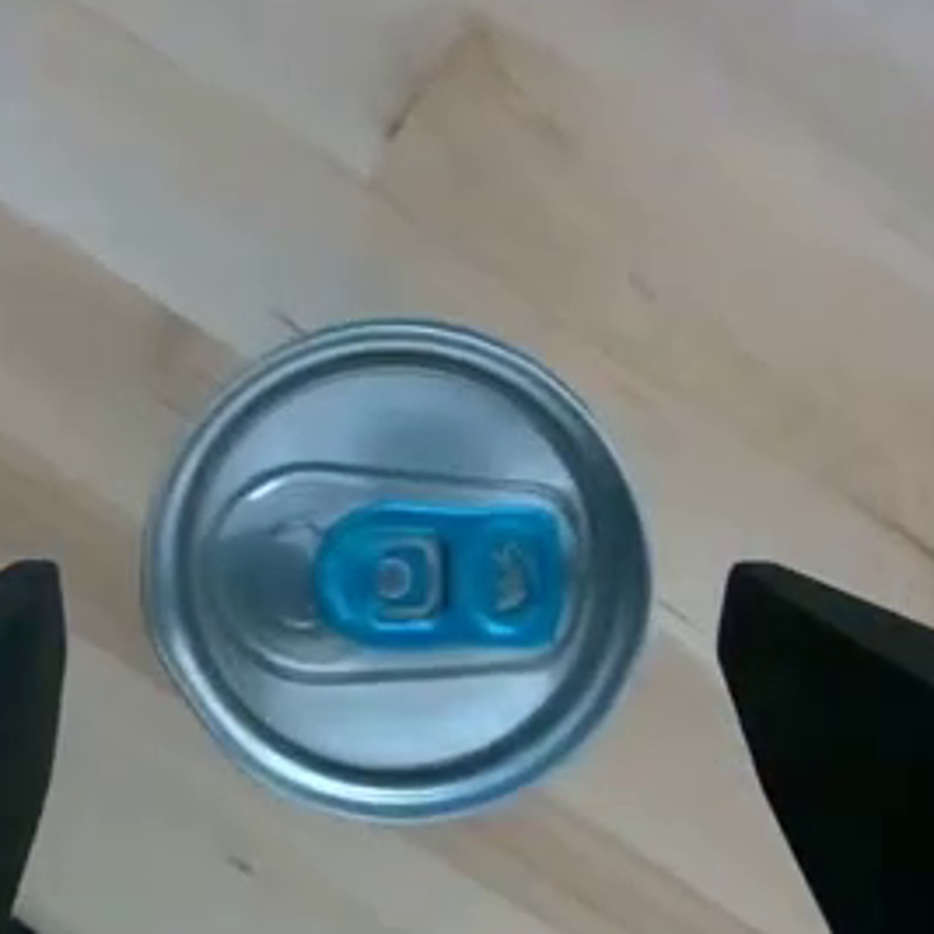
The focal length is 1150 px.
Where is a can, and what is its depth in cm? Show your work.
Position in the image: (397, 543)
Edge pixels: (260, 364), (536, 778)
Apparent size = sqrt((536 - 260)**2 + (778 - 364)**2) = 498 px
Real size ~ 5.2 cm
Depth = focal length * real size / apparent size = 1150 * 5.2 / 498 = 12.0 cm
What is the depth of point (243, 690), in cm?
11.8
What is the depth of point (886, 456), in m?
0.241
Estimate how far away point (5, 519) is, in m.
0.262
